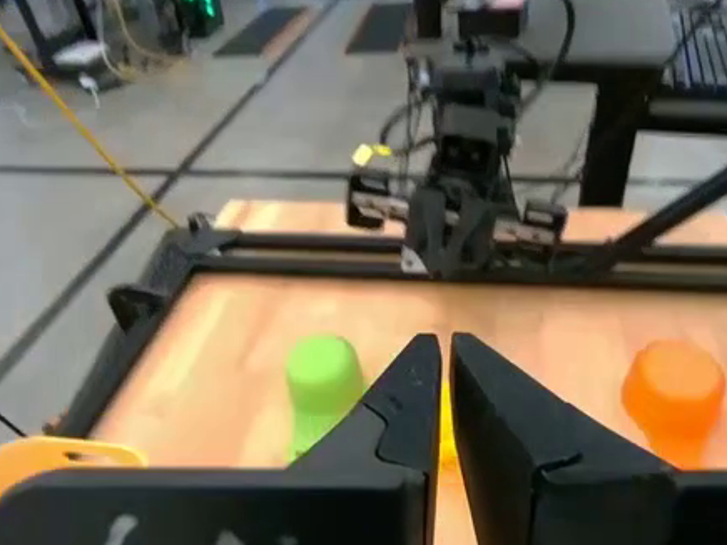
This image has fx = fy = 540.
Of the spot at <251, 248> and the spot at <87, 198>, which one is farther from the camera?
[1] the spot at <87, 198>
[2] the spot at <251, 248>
1
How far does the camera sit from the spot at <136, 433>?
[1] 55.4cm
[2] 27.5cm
1
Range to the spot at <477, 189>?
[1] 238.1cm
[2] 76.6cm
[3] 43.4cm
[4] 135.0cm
3
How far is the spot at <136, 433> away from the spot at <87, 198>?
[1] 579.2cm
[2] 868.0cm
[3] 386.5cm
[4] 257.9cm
4
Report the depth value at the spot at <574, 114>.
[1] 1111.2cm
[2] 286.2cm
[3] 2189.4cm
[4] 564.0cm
2
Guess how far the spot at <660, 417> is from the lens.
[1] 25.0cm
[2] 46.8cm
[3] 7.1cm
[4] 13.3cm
2
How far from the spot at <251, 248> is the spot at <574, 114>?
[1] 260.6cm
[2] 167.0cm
1
